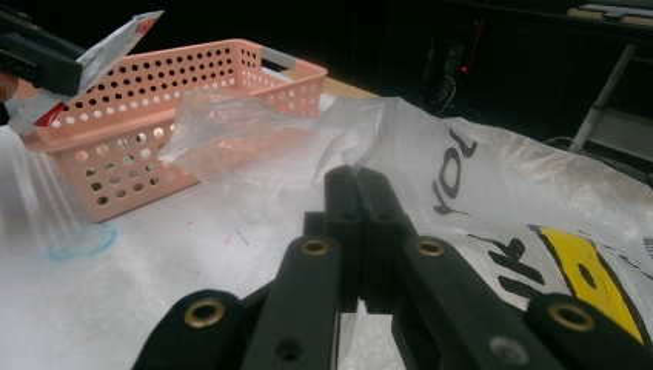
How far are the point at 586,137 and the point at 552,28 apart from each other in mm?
732

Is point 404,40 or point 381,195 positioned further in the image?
point 404,40

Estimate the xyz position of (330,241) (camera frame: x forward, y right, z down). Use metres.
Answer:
(0.074, 0.001, 0.012)

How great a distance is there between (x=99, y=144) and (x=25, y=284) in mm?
116

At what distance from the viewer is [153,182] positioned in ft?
1.050

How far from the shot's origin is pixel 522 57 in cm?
154.2

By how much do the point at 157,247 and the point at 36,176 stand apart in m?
0.198

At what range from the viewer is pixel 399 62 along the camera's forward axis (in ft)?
4.943

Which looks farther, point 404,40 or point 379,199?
point 404,40

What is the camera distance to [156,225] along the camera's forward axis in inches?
11.77

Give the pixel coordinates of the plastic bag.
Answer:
[492,191]

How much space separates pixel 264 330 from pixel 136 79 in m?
0.495

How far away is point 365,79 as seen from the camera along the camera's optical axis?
4.909ft

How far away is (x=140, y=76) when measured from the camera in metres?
0.442

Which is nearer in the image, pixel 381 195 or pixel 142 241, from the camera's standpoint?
pixel 381 195

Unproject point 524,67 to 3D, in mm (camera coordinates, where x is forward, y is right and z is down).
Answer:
(1546, 923, -547)

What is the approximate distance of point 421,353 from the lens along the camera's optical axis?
6.9 centimetres

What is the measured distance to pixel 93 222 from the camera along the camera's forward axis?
30.1 cm
